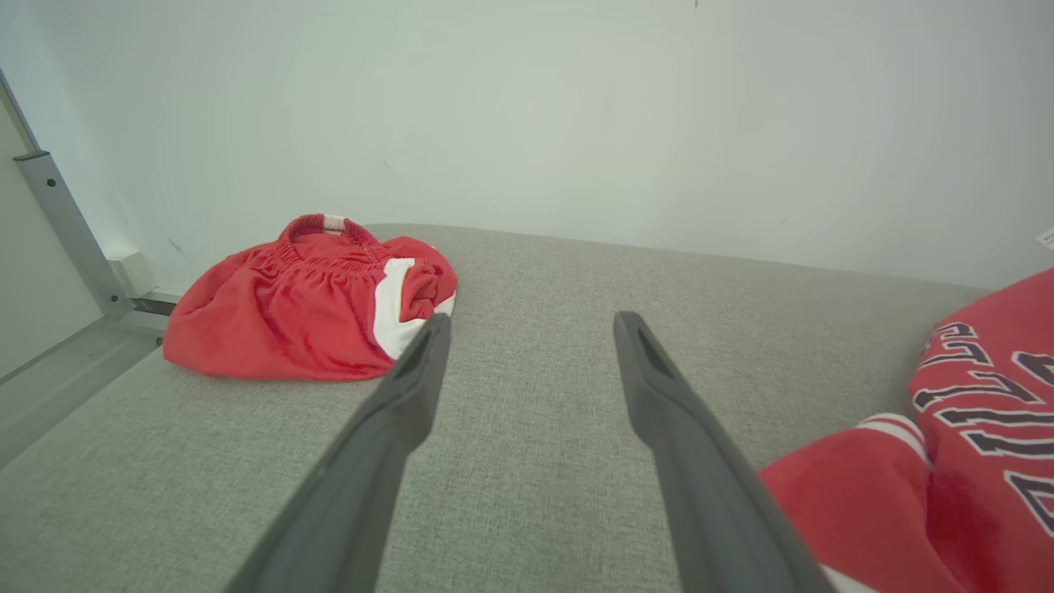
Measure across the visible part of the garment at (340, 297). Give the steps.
Actual span ~ 19.8 cm
Opposite edges: (184, 295), (453, 299)
Apparent span = sqrt((453 - 184)**2 + (299 - 295)**2) = 269 px
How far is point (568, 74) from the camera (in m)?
0.496
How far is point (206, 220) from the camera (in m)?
0.681
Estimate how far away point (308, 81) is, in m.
0.544
